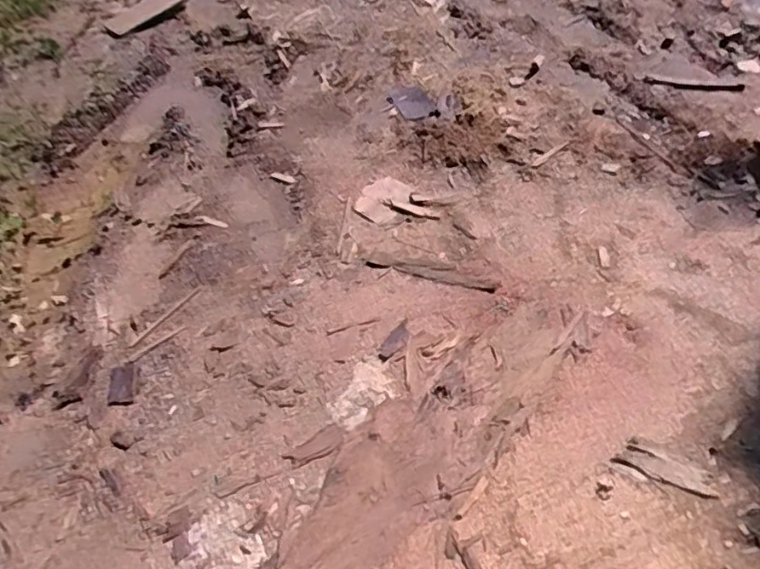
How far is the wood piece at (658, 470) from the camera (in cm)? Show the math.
Opposite edges: (618, 452), (718, 497)
Actual span ≈ 27.0 cm
Apparent span = √((718 − 618)² + (497 − 452)²) = 110 px
Focal length ≈ 600 px
Depth = focal length × actual span ÷ apparent span = 600 × 27.0 ÷ 110 = 147.3 cm
